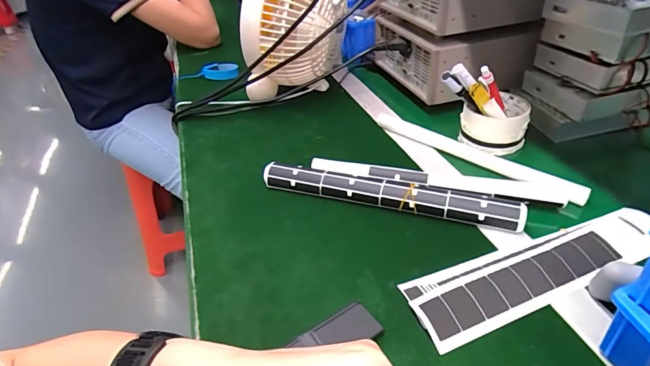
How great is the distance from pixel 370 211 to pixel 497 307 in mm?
172

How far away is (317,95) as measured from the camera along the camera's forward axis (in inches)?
29.75

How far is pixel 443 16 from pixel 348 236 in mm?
346

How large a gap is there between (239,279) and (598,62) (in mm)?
521

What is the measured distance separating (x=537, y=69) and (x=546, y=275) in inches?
14.96

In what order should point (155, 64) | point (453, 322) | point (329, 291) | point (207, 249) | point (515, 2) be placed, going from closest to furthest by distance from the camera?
point (453, 322) → point (329, 291) → point (207, 249) → point (515, 2) → point (155, 64)

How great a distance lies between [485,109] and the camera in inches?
20.49

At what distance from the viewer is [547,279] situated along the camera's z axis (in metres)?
0.369

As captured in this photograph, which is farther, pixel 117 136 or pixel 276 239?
pixel 117 136

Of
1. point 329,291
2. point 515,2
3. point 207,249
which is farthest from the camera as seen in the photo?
point 515,2

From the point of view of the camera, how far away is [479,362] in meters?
0.318

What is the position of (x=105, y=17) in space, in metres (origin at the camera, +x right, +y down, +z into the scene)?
(-0.505, -0.382, 0.932)

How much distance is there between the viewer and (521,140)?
550 millimetres

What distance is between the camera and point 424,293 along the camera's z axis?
0.363 meters

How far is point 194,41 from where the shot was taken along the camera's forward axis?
1007 mm

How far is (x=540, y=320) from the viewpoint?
34.7 cm

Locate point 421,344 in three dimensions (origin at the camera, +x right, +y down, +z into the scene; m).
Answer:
(0.079, 0.133, 0.334)

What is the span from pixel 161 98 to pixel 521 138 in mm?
908

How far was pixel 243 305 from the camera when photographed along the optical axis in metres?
0.375

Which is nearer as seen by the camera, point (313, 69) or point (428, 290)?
point (428, 290)

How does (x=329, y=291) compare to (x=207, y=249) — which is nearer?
(x=329, y=291)

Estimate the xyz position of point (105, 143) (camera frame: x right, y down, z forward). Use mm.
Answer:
(-617, -111, 1136)

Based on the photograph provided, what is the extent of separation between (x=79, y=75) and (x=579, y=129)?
3.688 feet
